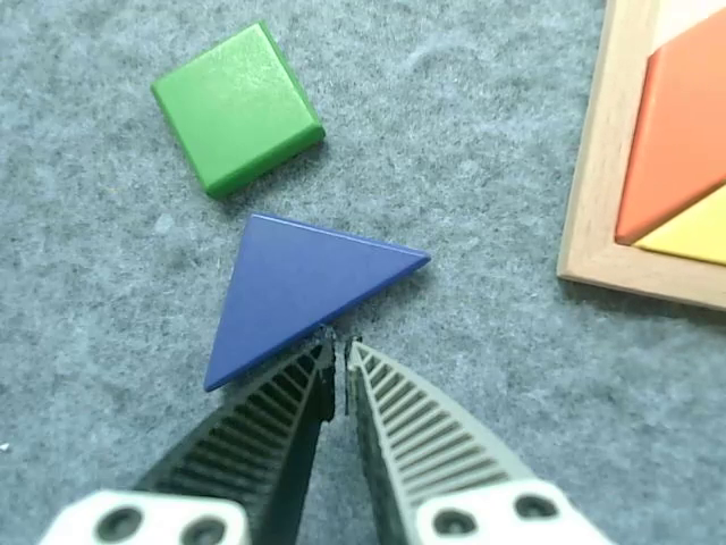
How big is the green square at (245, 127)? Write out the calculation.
Real size: about 3.6 cm
Edges: (203, 52), (270, 170)
Apparent size = sqrt((270 - 203)^2 + (170 - 52)^2) = 136 px
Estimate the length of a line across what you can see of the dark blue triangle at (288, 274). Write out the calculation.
Real size: about 3.3 cm
Edges: (253, 213), (319, 326)
Apparent size = sqrt((319 - 253)^2 + (326 - 213)^2) = 131 px
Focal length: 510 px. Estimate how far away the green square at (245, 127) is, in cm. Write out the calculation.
Depth = focal length * real size / apparent size = 510 * 3.6 / 136 = 13.5 cm
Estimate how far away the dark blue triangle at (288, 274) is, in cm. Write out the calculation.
Depth = focal length * real size / apparent size = 510 * 3.3 / 131 = 12.8 cm
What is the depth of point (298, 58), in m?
0.144
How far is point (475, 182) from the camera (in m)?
0.135
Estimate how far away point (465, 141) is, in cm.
13.7
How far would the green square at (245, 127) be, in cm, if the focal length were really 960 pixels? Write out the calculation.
Depth = focal length * real size / apparent size = 960 * 3.6 / 136 = 25.4 cm
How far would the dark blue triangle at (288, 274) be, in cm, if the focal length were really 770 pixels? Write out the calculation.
Depth = focal length * real size / apparent size = 770 * 3.3 / 131 = 19.4 cm
